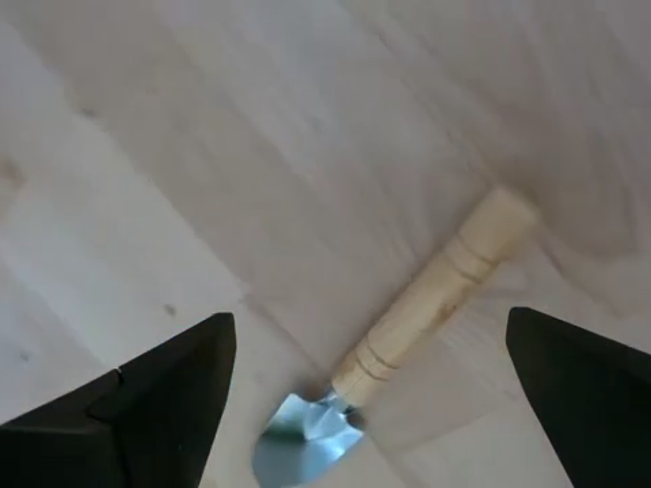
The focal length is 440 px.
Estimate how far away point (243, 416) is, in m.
0.194
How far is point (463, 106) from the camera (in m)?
0.129
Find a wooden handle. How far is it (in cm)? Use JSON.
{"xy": [501, 222], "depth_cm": 13.1}
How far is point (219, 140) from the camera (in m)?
0.156
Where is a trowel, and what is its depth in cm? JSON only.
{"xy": [313, 431], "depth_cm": 17.8}
